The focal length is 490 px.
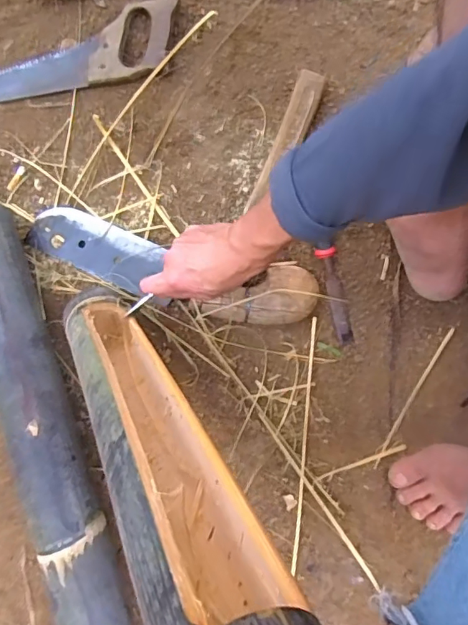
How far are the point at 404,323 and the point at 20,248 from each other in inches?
19.68

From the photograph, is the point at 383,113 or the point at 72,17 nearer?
the point at 383,113

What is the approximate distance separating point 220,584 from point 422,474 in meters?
0.389

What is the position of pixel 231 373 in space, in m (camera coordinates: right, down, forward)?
(-0.004, 0.076, 0.635)

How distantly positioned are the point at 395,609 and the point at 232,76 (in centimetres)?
60.3

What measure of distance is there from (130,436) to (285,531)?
35.5cm

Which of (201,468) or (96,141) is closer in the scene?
(201,468)

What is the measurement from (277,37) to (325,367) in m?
0.447

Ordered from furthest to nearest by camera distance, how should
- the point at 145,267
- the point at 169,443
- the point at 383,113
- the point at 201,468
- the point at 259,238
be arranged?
the point at 145,267 > the point at 259,238 > the point at 169,443 > the point at 201,468 > the point at 383,113

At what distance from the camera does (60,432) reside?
0.556 m

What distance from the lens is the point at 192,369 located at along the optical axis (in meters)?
0.636

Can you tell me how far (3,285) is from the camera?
1.833 feet

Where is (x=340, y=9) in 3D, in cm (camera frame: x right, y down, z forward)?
(14.8, -42.1, 66.8)

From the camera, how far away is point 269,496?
0.632 metres

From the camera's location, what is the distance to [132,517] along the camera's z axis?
30.0cm

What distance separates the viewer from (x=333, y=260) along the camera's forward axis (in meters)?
0.646

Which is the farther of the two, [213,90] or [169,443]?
[213,90]

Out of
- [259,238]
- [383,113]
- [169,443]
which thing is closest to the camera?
[383,113]

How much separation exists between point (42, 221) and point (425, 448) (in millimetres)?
564

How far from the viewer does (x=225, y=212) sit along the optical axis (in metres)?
0.648

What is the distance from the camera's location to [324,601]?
61.9 cm

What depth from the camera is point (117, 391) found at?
403 millimetres

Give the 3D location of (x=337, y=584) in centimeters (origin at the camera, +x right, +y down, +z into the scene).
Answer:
(12.0, 32.0, 62.4)
